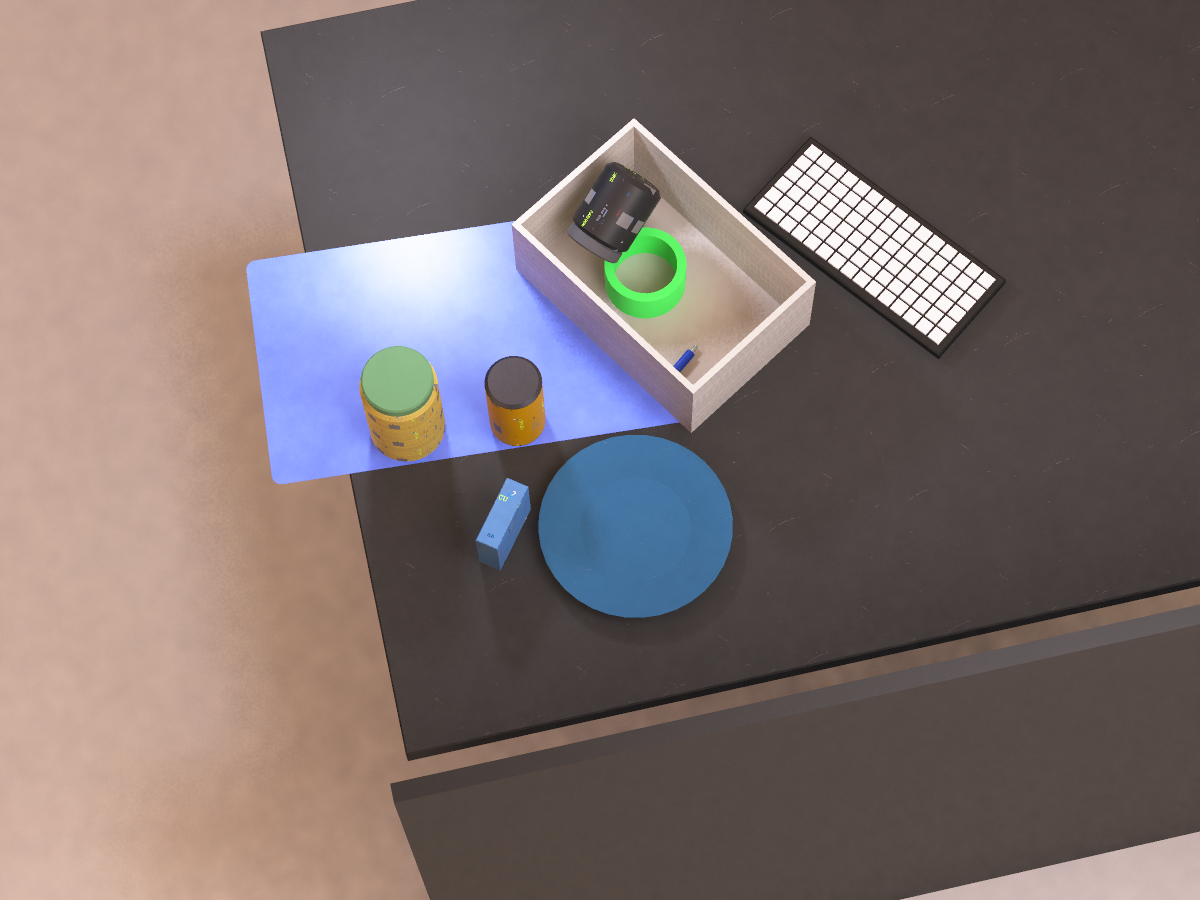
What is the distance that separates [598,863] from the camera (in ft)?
9.763

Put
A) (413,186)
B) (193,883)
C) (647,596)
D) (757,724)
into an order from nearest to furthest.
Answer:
(757,724) < (647,596) < (413,186) < (193,883)

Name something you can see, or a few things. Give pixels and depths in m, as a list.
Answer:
- plug [685, 358]: 3.037 m
- keyboard [874, 247]: 3.084 m

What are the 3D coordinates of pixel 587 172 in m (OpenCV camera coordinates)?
(-0.015, -0.328, 3.027)

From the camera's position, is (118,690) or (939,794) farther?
(118,690)

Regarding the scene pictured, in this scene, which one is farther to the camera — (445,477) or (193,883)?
(193,883)

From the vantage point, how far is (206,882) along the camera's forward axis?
365.5 cm

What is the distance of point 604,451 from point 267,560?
0.991 meters

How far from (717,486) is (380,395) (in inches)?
16.08

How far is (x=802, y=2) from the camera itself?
10.594 feet

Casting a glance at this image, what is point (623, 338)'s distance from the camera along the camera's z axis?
2.961 metres

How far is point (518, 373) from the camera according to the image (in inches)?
114.76

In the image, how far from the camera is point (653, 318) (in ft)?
10.066

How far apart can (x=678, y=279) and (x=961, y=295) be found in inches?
13.42

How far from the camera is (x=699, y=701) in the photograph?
3.743m

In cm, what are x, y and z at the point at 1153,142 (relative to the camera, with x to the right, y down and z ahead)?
(68.1, -37.8, 315.0)

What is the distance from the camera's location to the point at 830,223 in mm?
3096

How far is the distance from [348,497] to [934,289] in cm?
115.1
